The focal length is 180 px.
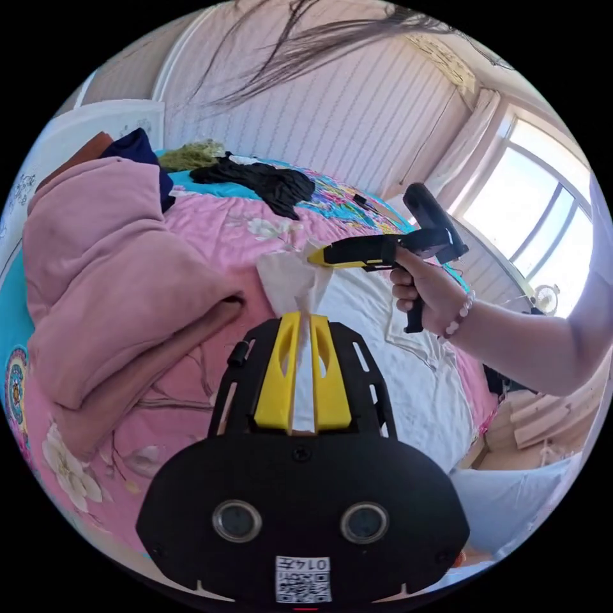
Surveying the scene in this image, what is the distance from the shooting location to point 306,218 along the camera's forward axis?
25.86 inches

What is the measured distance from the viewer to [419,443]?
261 millimetres

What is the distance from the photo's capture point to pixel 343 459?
4.4 cm

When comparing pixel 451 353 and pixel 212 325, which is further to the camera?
pixel 451 353

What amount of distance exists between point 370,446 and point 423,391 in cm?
41.1

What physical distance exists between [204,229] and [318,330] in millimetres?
473

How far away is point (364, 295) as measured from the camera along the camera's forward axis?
499mm

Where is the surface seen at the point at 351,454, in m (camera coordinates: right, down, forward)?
(0.013, 0.044, 0.045)

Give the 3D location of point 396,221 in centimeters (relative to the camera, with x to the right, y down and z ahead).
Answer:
(81.1, -84.7, 141.8)

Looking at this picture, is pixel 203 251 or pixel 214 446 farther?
pixel 203 251

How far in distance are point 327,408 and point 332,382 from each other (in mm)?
13

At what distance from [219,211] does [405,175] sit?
8.186 feet

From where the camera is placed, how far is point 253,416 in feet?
0.204

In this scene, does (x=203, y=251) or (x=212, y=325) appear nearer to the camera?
(x=212, y=325)

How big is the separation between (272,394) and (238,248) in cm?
42.2

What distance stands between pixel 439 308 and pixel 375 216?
1.261 m

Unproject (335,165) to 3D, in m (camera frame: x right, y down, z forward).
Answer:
(0.303, -1.671, 1.625)

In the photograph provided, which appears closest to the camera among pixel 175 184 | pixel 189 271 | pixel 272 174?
pixel 189 271

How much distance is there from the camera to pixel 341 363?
8.4 cm

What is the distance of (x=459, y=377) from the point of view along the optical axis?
41.1 centimetres

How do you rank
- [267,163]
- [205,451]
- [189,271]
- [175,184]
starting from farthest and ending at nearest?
[267,163]
[175,184]
[189,271]
[205,451]

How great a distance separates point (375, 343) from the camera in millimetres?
391

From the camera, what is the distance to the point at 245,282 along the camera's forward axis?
0.350m
